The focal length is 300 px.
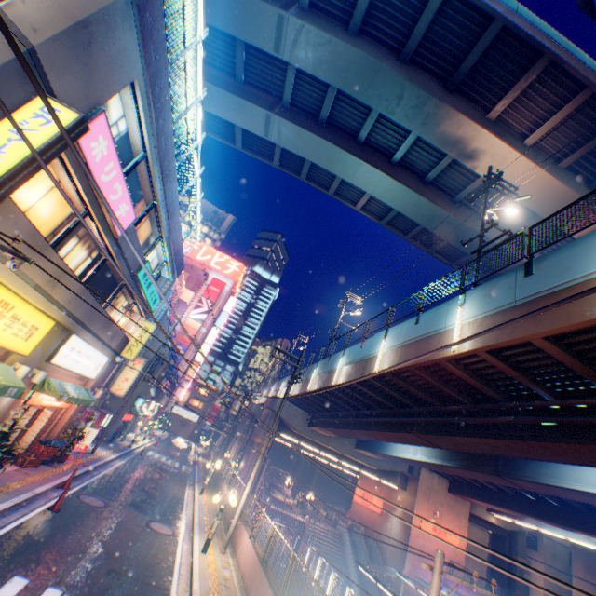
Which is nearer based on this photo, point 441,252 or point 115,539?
point 115,539

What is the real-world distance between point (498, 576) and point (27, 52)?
5119cm

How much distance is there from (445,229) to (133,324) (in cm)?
2297

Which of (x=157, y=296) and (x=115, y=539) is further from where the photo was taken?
(x=157, y=296)

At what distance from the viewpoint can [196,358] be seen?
171 ft

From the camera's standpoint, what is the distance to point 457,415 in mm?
13188

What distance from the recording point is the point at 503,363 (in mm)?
9391

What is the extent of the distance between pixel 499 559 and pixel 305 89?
4956 cm

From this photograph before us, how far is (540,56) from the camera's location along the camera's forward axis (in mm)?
14586

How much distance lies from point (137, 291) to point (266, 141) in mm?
16148

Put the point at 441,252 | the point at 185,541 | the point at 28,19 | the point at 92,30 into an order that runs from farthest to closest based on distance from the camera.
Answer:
the point at 441,252 → the point at 185,541 → the point at 92,30 → the point at 28,19

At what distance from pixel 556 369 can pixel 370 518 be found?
35.2 meters

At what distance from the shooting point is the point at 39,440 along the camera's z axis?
14.1 meters

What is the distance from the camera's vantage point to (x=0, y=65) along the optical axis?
16.9 ft

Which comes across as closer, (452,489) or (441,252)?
(441,252)

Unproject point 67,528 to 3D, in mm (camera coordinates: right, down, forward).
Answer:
(-7674, 7674, 9922)

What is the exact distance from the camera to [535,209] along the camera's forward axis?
19.0 metres

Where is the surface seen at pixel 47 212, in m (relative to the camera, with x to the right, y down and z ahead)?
(-7.07, -2.40, 8.40)

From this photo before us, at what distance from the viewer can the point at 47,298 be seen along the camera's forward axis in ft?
30.3

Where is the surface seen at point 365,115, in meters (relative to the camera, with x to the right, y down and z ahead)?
(4.44, -11.98, 19.61)

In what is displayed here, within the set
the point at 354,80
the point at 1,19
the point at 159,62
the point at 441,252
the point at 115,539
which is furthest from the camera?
the point at 441,252

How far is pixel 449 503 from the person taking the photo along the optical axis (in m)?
31.0

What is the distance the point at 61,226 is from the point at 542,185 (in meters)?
23.7
